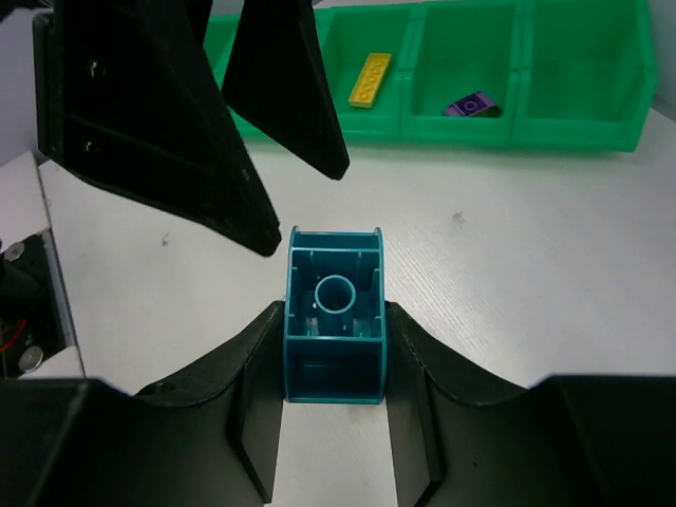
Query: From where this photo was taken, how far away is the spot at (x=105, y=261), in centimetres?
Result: Close to 53.2 cm.
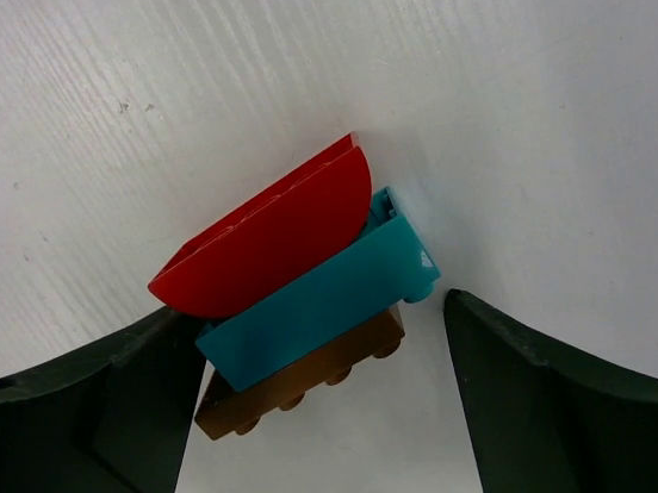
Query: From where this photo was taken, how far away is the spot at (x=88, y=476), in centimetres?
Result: Close to 7.7 cm.
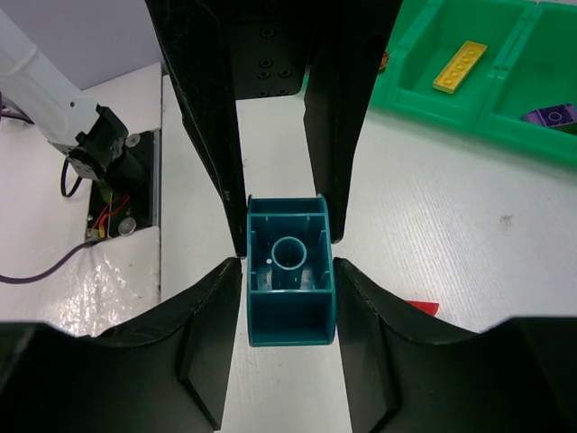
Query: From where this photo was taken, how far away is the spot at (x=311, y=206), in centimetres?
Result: Close to 15.0 cm.
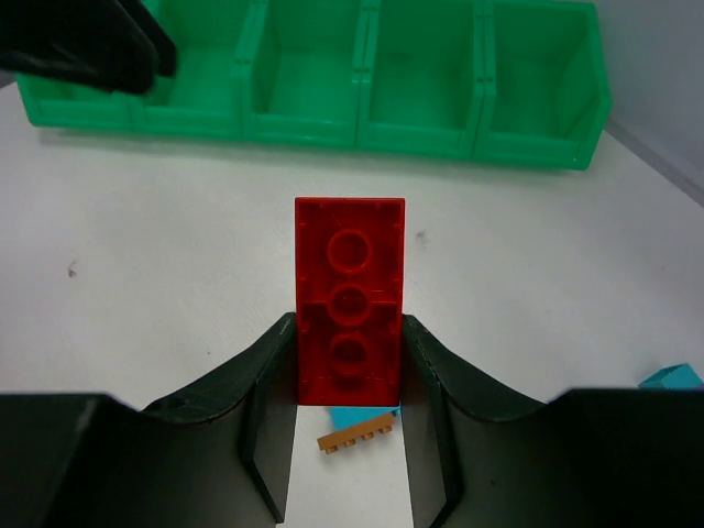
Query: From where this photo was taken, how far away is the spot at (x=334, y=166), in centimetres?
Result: Close to 47.8 cm.
